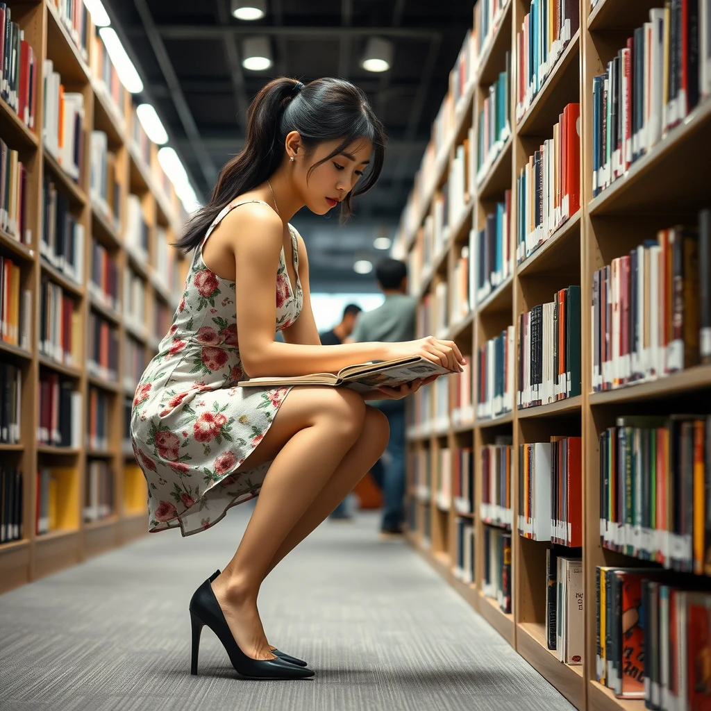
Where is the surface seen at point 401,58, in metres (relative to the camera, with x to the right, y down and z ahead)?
(0.31, -2.00, 6.09)

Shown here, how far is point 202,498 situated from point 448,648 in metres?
0.71

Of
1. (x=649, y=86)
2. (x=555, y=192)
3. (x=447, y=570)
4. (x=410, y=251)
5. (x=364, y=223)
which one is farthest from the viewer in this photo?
(x=364, y=223)

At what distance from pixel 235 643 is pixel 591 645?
0.62 meters

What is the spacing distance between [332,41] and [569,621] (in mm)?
4901

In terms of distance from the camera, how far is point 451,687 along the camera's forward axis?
166 centimetres

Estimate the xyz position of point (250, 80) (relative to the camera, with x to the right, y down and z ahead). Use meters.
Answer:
(-0.76, -1.98, 6.53)

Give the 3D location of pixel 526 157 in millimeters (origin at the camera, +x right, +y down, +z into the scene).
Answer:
(433, -502, 2289)

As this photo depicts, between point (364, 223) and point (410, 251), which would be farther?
point (364, 223)

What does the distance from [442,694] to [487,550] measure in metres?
1.14

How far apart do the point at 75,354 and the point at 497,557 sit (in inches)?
80.3

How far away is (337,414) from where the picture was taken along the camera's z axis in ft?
5.45

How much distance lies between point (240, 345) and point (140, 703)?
0.65 meters

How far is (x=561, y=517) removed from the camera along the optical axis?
179 centimetres

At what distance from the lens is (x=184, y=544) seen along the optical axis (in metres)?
4.94

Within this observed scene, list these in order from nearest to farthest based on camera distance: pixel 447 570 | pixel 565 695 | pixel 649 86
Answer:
1. pixel 649 86
2. pixel 565 695
3. pixel 447 570

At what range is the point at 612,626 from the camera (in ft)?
4.62

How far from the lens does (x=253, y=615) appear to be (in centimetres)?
163

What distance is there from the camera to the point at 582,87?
1635 mm

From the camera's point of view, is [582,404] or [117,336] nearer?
[582,404]

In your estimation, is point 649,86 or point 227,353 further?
point 227,353

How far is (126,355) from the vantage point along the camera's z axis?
4.97 meters

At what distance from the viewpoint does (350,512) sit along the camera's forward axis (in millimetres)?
8070
